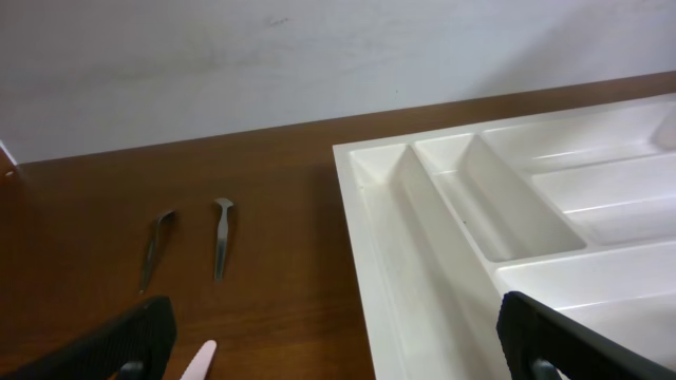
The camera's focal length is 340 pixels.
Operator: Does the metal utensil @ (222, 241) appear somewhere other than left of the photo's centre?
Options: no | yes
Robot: no
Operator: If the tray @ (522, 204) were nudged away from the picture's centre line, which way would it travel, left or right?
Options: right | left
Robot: right
